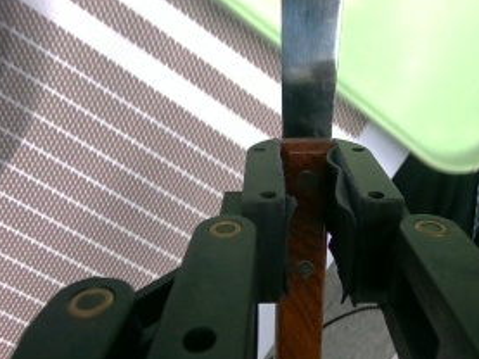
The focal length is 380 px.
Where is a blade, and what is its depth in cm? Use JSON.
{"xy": [317, 73], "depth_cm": 9.9}
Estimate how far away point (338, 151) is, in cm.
10.5
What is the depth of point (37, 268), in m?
0.174
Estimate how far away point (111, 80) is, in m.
0.163
